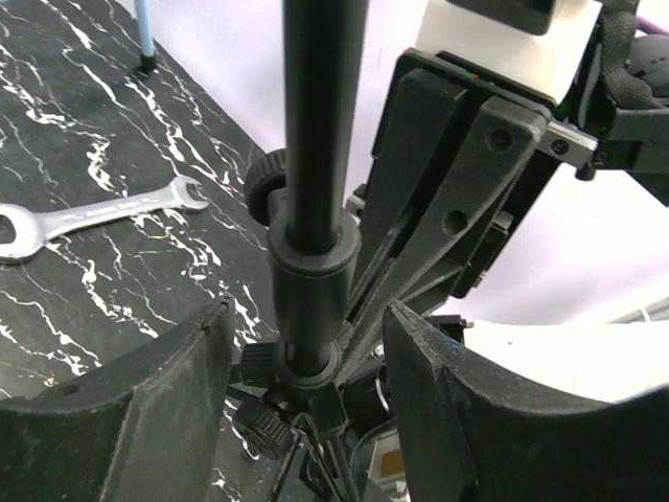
Input: the depth at the point at column 241, row 25? A rough figure will do.
Output: Its depth is about 0.57 m.
Input: the depth at the point at column 514, row 222? A rough figure will do.
Output: Its depth is about 0.20 m.
Input: the depth at the point at column 392, row 364? A rough figure will do.
Output: Its depth is about 0.13 m.
Input: the depth at the point at column 440, row 264? A rough figure will do.
Output: Its depth is about 0.20 m.
Input: the depth at the point at column 409, row 25? A rough figure will do.
Output: Its depth is about 0.53 m.
